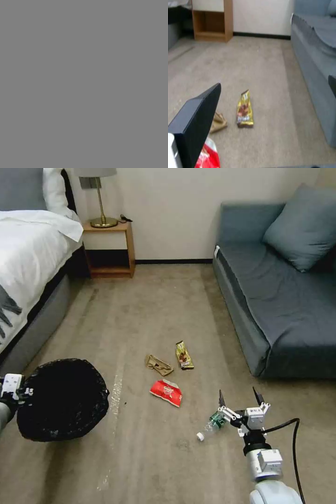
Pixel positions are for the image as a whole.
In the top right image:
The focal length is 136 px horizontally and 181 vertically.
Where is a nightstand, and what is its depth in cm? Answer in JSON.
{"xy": [212, 16], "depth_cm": 183.7}
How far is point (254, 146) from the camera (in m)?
0.52
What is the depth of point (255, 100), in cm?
75.5
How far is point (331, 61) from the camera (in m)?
0.49
